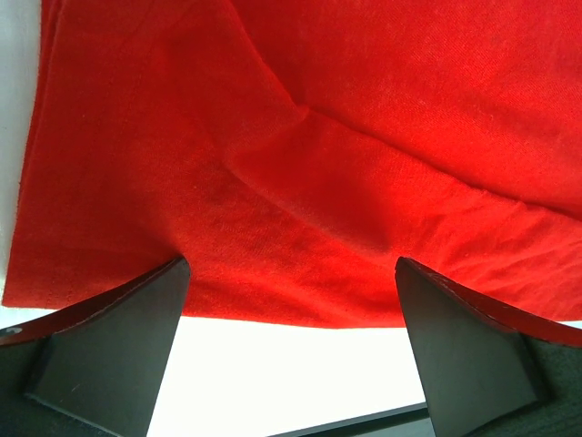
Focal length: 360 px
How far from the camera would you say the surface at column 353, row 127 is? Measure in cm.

Around 14.6 cm

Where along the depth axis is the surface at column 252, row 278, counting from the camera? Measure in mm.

Around 158 mm

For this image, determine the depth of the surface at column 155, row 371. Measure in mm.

Around 118 mm

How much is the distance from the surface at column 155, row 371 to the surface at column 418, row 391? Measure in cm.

Around 27.1 cm

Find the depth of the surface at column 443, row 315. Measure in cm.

Around 10.2 cm

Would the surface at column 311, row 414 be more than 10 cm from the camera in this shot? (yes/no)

Yes

